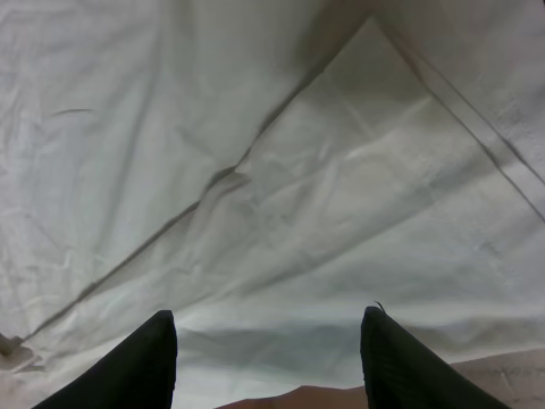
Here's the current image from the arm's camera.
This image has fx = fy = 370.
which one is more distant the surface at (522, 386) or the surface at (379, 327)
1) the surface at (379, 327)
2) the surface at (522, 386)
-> 2)
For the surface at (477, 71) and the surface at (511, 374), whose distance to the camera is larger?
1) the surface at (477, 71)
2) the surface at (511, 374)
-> 2)
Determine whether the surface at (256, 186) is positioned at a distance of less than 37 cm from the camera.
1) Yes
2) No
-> 1)
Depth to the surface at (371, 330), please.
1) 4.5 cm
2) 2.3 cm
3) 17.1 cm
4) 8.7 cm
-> 4)
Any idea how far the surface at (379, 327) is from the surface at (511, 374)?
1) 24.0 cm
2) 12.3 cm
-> 2)
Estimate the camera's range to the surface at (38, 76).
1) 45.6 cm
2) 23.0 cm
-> 2)
